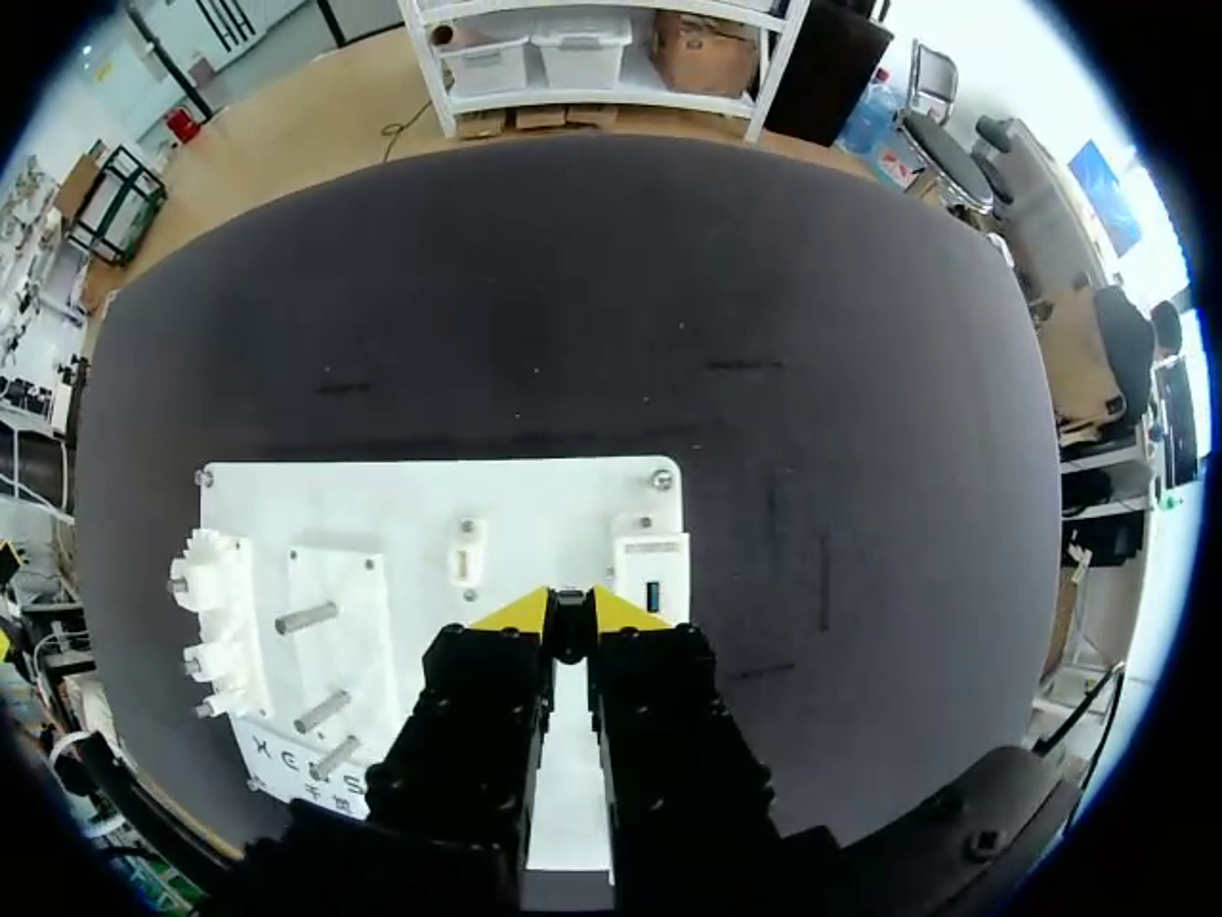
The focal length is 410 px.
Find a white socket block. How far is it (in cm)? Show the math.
Position in the image: (650, 554)
Edge pixels: (613, 578), (690, 578)
Span in pixels = 690 - 613 = 77 px
Actual span ≈ 3.0 cm
Distance = focal length × actual span / span in pixels = 410 × 3.0 / 77 = 16.0 cm
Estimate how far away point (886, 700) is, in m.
0.164
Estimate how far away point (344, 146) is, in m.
1.015
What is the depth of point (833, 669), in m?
0.169
